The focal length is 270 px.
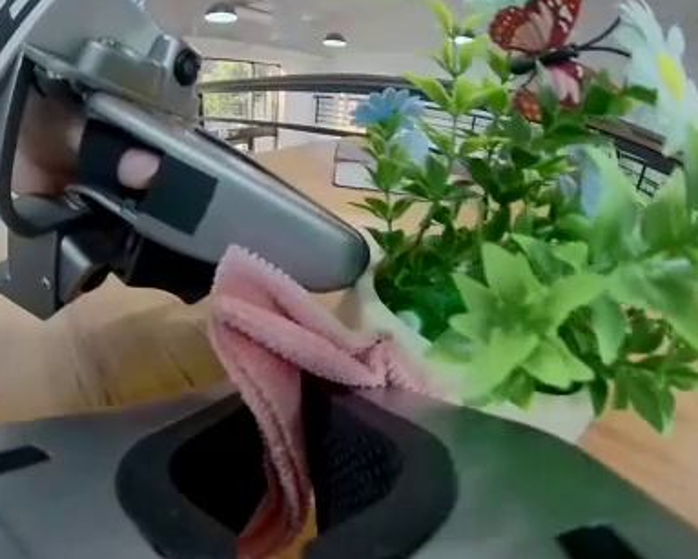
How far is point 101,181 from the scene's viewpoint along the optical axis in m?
0.069

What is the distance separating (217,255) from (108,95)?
69mm

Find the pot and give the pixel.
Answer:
(573, 408)

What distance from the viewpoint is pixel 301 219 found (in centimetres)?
8.9

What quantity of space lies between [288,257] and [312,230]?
0.041ft

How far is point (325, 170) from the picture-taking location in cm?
48.3

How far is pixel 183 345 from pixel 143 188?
4.95 inches

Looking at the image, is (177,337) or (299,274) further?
(177,337)

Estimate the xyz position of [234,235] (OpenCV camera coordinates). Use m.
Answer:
(-0.038, -0.014, 0.085)

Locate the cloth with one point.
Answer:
[283,345]

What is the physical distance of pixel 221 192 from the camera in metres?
0.079

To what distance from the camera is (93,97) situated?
0.055 metres

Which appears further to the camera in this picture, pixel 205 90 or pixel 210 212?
pixel 205 90

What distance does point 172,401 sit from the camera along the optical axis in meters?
0.074

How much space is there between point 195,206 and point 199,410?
0.064m

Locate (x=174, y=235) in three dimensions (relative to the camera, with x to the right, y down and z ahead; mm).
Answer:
(-59, -14, 81)

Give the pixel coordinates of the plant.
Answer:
(536, 235)

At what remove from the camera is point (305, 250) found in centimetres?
9.3

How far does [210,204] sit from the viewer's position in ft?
0.261
